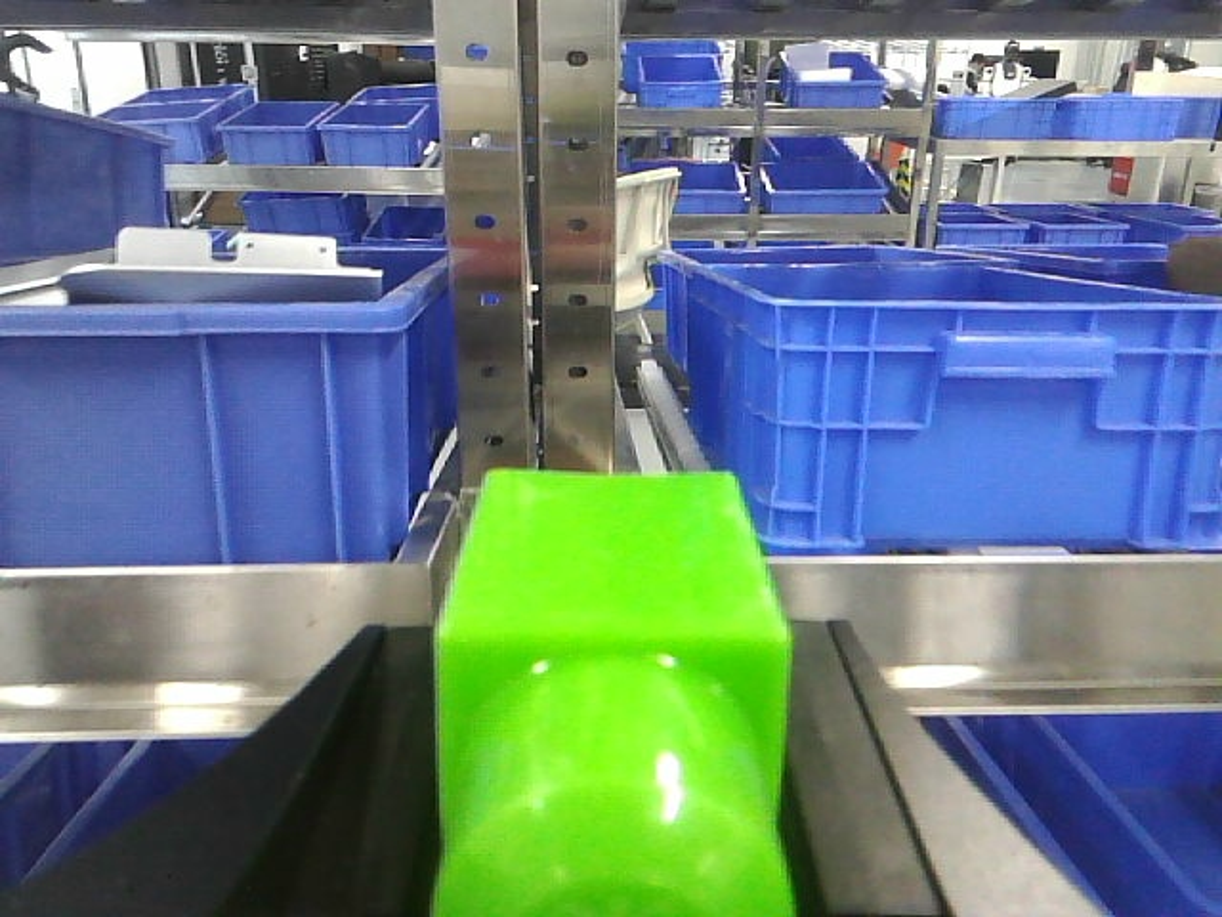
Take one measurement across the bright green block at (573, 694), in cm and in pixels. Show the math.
Real span: about 3.0 cm
Opposite edges: (438, 694), (787, 694)
Span in the image = 787 - 438 = 349 px
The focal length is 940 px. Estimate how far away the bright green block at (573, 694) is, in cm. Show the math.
Depth = focal length * real span / span in the image = 940 * 3.0 / 349 = 8.1 cm
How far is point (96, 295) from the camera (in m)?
0.618
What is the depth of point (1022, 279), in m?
0.869
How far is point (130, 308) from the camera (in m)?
0.514
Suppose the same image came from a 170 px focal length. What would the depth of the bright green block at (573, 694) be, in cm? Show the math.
Depth = focal length * real span / span in the image = 170 * 3.0 / 349 = 1.5 cm
